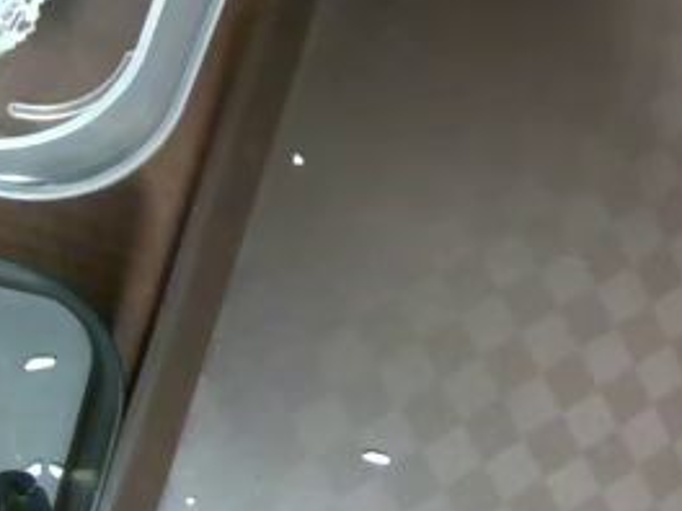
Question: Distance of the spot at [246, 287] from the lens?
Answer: Roughly 8.1 inches.

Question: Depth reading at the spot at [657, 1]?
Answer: About 8.8 inches from the camera.

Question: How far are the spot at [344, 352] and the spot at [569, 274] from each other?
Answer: Close to 2.5 inches.

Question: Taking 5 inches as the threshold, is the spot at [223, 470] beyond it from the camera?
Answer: Yes.

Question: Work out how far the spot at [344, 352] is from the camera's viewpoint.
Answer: Close to 8.3 inches.

